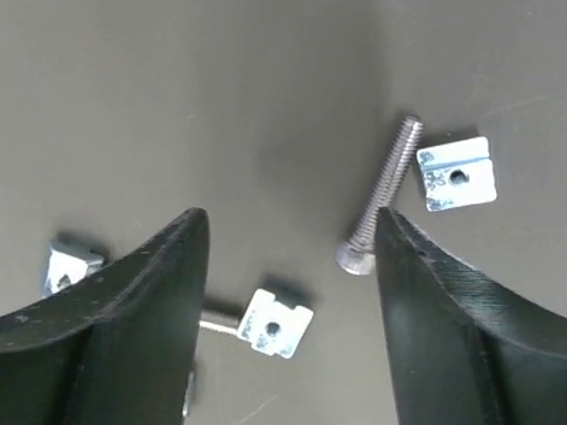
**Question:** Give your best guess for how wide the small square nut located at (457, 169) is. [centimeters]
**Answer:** 1.9 centimeters

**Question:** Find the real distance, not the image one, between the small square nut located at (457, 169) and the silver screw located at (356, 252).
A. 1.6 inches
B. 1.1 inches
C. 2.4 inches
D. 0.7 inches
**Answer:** A

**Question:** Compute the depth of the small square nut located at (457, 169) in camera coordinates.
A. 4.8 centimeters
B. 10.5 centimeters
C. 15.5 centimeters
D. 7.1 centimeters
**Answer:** C

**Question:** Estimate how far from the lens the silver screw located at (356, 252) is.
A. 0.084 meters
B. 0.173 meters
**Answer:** B

